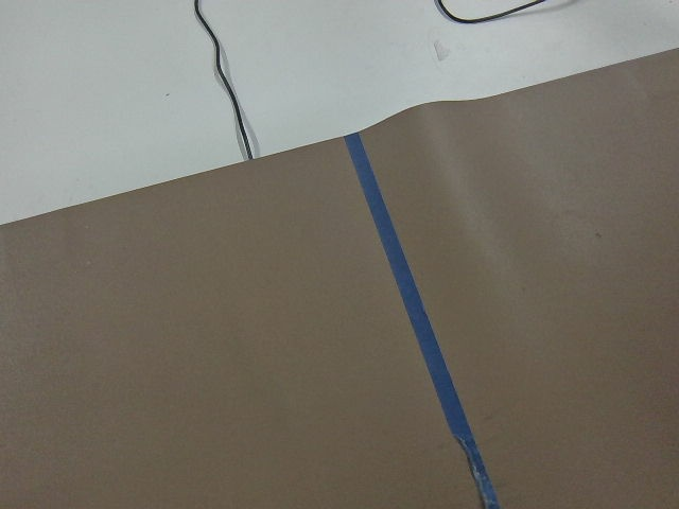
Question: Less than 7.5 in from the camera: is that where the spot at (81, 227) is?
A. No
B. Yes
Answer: A. No

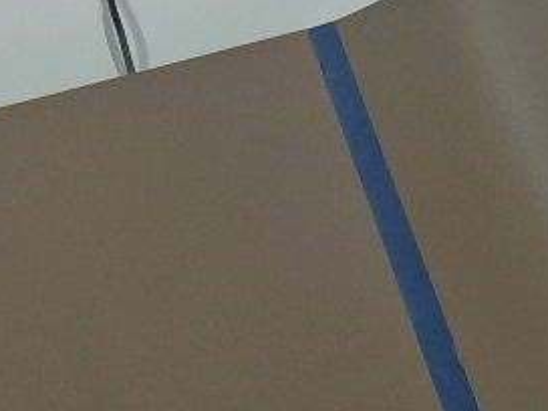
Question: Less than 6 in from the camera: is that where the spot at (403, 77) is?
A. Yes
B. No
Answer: B. No

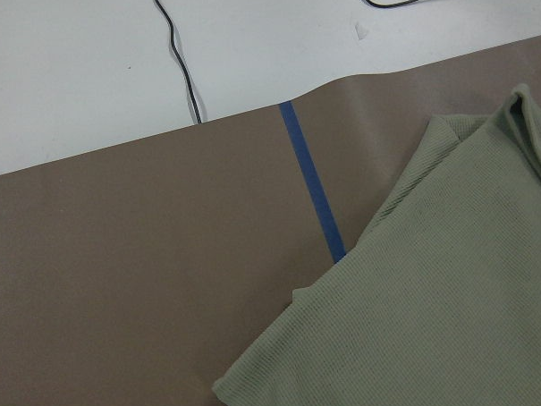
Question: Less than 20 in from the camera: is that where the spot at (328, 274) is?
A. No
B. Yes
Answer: B. Yes

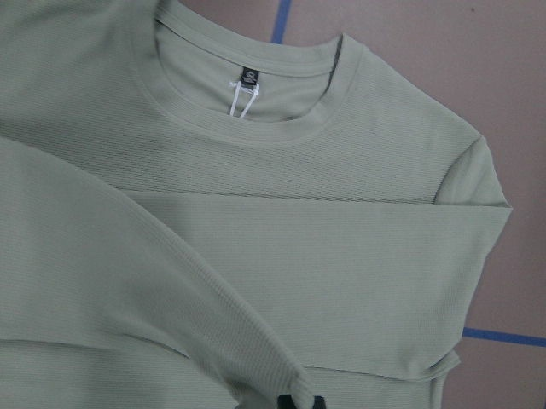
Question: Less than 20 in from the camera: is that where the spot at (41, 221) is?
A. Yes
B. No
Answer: A. Yes

